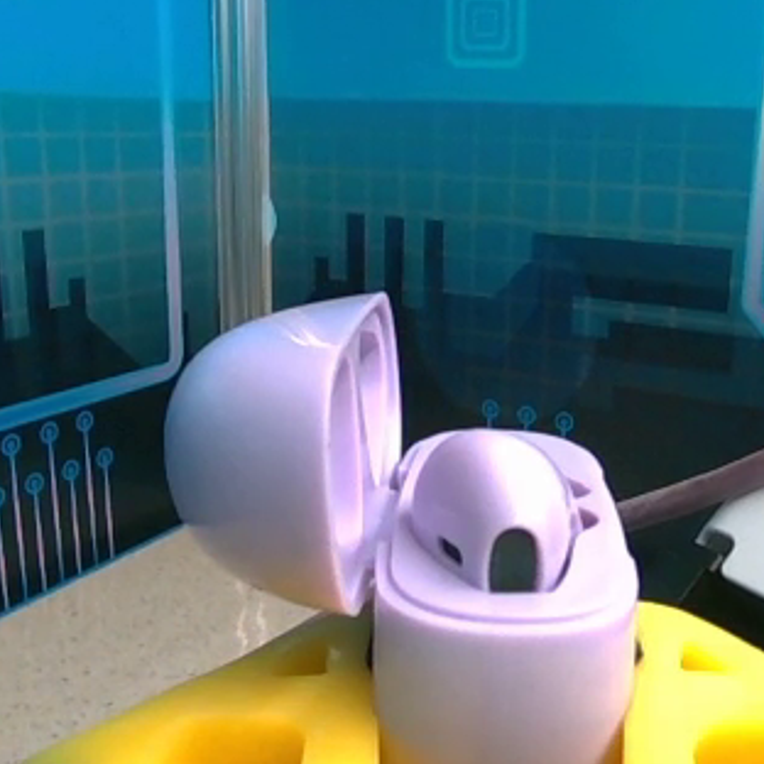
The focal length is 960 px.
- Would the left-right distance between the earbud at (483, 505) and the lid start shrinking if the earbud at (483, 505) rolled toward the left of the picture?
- Yes.
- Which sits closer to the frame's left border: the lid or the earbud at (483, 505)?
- The lid.
